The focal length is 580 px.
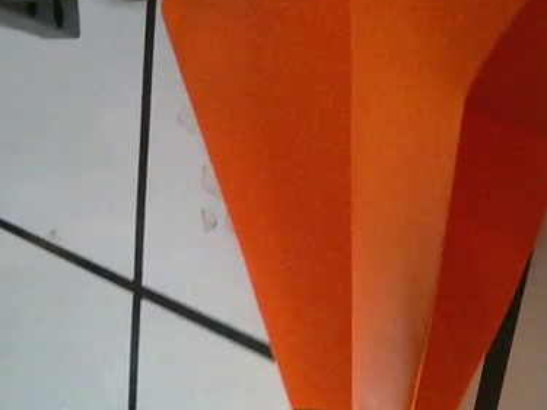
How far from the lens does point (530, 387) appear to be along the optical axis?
9.6cm

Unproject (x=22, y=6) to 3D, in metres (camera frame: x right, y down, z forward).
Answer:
(-0.046, -0.036, 0.106)

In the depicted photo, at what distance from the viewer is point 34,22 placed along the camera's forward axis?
0.114 metres

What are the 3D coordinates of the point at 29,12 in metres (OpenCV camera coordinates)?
(-0.046, -0.036, 0.110)

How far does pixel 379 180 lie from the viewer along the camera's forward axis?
0.107 metres

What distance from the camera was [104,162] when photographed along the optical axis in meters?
0.168

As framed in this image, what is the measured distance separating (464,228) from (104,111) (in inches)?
4.29

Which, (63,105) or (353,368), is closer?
(353,368)

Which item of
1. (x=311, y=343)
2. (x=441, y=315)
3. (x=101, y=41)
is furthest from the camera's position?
(x=101, y=41)

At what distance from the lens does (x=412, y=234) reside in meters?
0.104

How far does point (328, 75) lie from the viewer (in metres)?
0.114

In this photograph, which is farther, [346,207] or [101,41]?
[101,41]

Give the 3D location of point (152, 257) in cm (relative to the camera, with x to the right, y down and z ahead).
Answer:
(-3.3, 1.4, 15.8)

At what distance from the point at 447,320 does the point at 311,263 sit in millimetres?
31

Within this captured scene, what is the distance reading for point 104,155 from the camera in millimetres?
167

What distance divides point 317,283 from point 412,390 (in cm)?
2.9

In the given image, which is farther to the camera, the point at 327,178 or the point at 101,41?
the point at 101,41

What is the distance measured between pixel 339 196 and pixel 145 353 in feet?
0.271

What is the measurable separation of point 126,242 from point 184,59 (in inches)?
2.24

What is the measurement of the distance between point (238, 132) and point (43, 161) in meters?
0.089

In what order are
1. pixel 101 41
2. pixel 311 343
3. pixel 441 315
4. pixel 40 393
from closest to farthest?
1. pixel 441 315
2. pixel 311 343
3. pixel 101 41
4. pixel 40 393

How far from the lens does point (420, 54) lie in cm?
10.0

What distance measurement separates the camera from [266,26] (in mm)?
121
